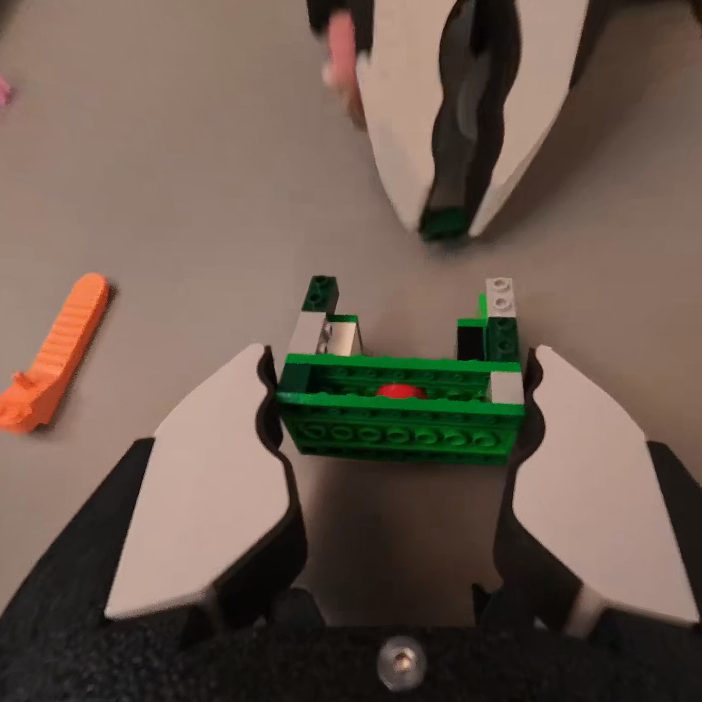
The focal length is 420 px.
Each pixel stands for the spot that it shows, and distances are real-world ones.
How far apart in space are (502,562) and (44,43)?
399 mm

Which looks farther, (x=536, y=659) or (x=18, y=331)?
(x=18, y=331)

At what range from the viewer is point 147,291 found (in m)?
0.201

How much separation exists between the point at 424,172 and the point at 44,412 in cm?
17.4

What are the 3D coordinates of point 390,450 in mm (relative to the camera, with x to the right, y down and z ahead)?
(13, 30, 122)

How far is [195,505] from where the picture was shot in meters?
0.075

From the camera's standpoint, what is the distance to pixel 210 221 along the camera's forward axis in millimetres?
211

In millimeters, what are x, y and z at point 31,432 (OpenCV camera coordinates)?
(-128, 34, 183)

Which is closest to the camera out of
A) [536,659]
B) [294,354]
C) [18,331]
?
[536,659]

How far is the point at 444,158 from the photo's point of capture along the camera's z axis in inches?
7.60

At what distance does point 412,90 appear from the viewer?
0.132m

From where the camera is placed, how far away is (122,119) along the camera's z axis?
0.257 metres

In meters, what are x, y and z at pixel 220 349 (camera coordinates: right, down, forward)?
(-0.053, 0.000, 0.180)

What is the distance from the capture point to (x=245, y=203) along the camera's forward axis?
0.211 meters

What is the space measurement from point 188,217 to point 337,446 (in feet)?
0.493

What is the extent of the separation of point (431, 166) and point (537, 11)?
0.053 meters

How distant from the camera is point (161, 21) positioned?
28.9cm

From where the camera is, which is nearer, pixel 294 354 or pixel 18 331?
pixel 294 354

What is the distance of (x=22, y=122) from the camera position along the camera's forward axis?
0.274m

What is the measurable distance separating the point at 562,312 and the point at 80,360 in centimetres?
20.1

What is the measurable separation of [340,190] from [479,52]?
0.078 m

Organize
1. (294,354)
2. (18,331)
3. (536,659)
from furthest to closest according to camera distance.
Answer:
(18,331), (294,354), (536,659)
